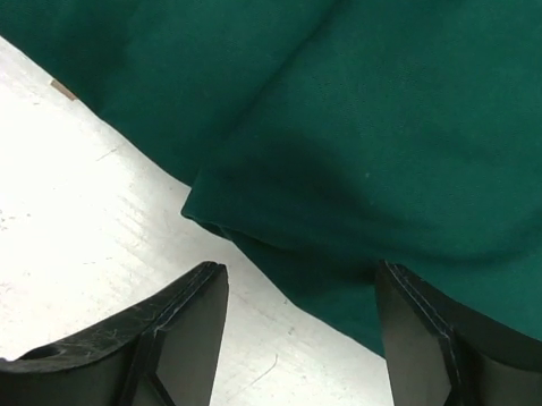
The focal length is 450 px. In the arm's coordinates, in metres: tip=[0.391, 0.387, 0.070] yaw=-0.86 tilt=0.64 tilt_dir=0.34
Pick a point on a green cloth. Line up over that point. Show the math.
Green cloth: pixel (441, 108)
Going straight down, the gripper lands at: (288, 258)
Offset right in the image ~ 0.059 m
Offset up in the image ~ 0.050 m
Image right, in the arm's axes = (cos(yaw), sin(yaw)) = (cos(-0.86), sin(-0.86)) = (0.652, -0.758)
Image up, in the arm's axes = (-sin(yaw), cos(yaw)) = (0.758, 0.652)
Move = offset right * image right + offset up * image up = 0.059 * (0.652, -0.758) + 0.050 * (0.758, 0.652) = (0.076, -0.012) m
New position = tip + move = (0.391, 0.387) + (0.076, -0.012) = (0.467, 0.375) m
Length of the move = sqrt(0.076**2 + (-0.012)**2) = 0.077 m
Lined up already (within 0.02 m)? 0.077 >= 0.02, so no
